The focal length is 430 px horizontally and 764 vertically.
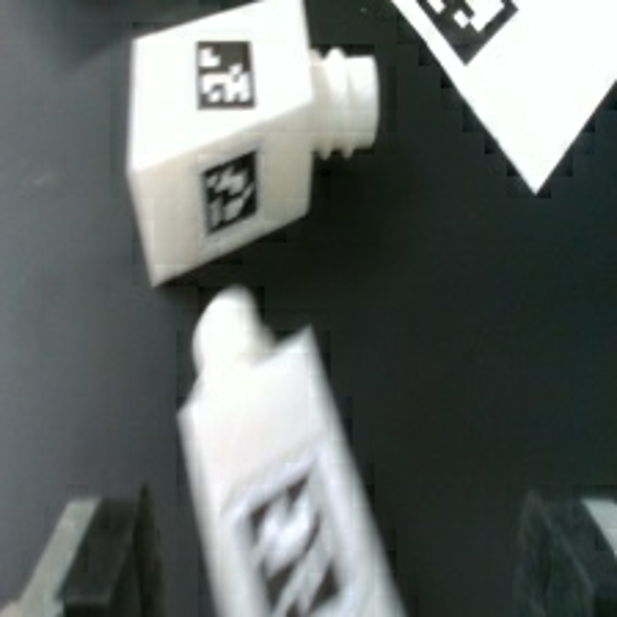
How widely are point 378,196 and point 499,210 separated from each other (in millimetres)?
54

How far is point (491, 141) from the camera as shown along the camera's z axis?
0.676 ft

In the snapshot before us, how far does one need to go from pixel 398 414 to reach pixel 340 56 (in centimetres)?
8.1

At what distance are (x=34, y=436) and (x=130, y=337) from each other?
0.03 m

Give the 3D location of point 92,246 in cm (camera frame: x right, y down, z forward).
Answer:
(-8.3, -1.2, 16.4)

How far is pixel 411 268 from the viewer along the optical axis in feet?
0.58

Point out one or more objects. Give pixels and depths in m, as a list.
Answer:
- white stool leg (276, 455): 0.110 m

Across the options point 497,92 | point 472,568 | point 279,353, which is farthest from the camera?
point 497,92

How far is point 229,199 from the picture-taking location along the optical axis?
157 mm

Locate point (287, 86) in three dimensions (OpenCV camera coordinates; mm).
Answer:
(-9, -42, 151)

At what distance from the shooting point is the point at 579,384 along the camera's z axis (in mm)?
169

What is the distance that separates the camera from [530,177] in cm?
20.2

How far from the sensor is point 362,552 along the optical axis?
0.346 feet

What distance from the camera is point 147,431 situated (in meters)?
0.14

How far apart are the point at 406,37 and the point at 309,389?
0.15m

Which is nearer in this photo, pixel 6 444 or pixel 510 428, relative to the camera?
pixel 6 444

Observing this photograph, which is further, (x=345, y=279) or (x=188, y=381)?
(x=345, y=279)

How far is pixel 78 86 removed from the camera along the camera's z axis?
0.19 meters
